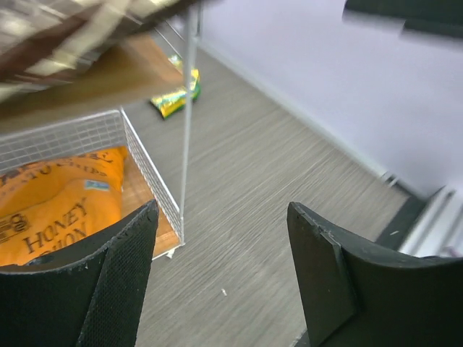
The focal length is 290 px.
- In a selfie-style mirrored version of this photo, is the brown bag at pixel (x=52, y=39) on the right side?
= yes
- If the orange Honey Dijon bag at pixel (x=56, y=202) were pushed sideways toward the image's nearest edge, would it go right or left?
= left
